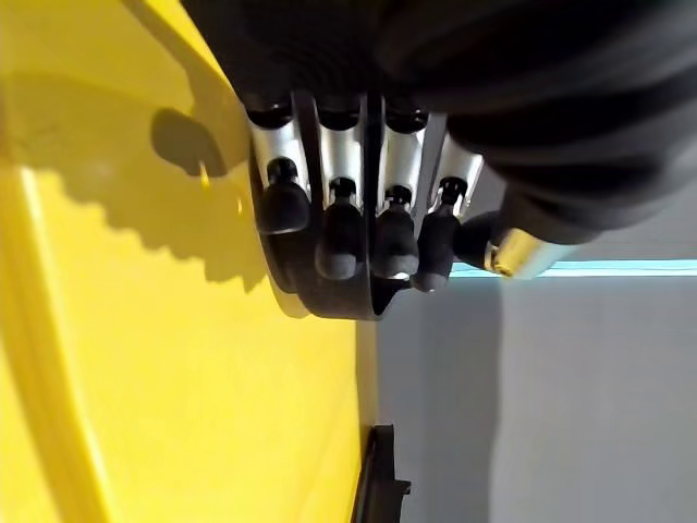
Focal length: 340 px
### Checking: how far is the surface at [57, 84] from my camera right now?
[a] 30.0 centimetres
[b] 14.7 centimetres
[c] 61.3 centimetres
[d] 7.2 centimetres
d

### Can you tell how far the surface at [451, 309] is from the camera?
[a] 42.9 centimetres
[b] 73.3 centimetres
b

### Which is the more faraway one, the surface at [457, 201] or the surface at [346, 132]?
[a] the surface at [457, 201]
[b] the surface at [346, 132]
a

### In this image, is the surface at [25, 17] over 3.2 centimetres away from the camera?
[a] No
[b] Yes
b

### What's the length of the vector from the surface at [451, 309] to the surface at [346, 132]?
[a] 103.8 centimetres
[b] 67.9 centimetres
b

### distance camera the surface at [613, 335]
[a] 33.9 centimetres
[b] 67.5 centimetres
b

